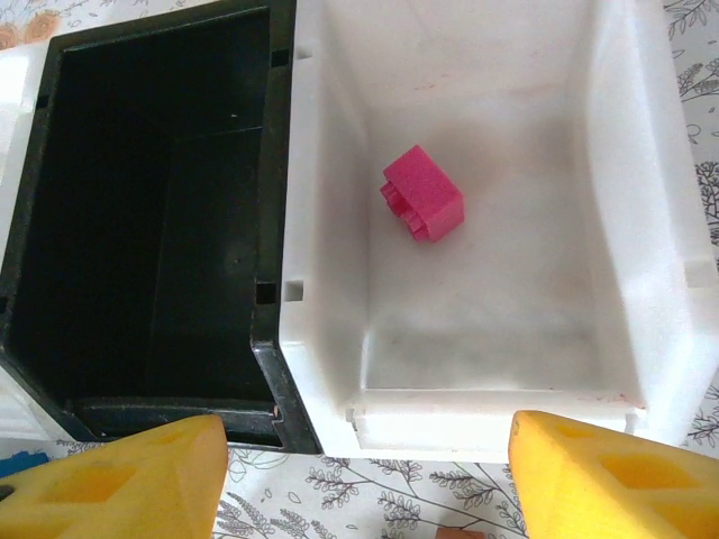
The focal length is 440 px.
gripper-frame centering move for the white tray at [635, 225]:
90 mm right / 24 mm up
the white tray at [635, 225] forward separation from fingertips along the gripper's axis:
68 mm
